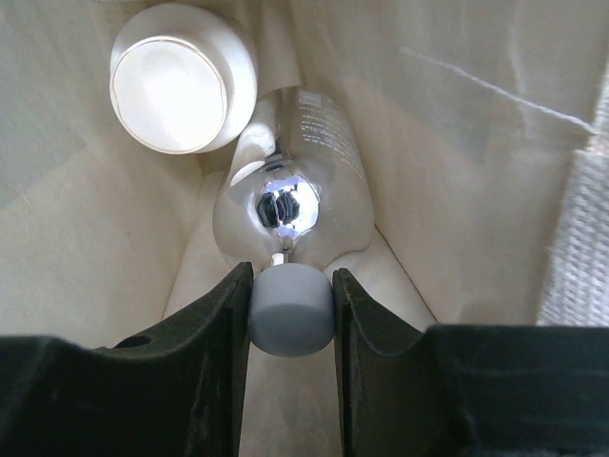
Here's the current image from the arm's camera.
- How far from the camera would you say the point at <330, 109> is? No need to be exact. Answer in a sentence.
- The point at <330, 109> sits 214 millimeters from the camera.
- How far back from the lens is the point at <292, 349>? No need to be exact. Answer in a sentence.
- The z-distance from the camera to the point at <292, 349> is 121 millimeters.
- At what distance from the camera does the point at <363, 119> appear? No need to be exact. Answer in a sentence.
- Measured from the camera, the point at <363, 119> is 197 millimeters away.
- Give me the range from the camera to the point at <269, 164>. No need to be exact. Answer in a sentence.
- In camera coordinates, the point at <269, 164> has a depth of 174 millimeters.
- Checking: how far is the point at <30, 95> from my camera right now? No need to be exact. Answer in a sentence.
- In this image, the depth of the point at <30, 95> is roughly 157 millimeters.
